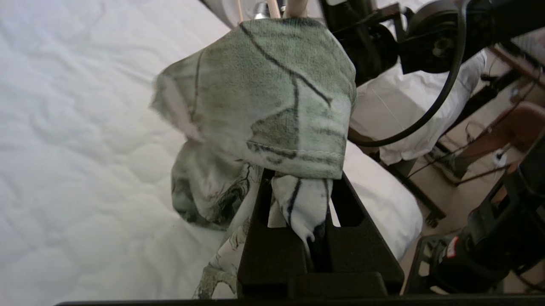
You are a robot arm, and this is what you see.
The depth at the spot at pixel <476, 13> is 28 cm.
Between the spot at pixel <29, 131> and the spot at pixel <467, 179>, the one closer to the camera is the spot at pixel <29, 131>.
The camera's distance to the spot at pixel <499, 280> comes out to 43 cm.
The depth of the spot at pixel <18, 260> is 31 cm.
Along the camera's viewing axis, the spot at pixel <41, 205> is 35 cm out.
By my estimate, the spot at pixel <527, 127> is 137 cm from the camera.
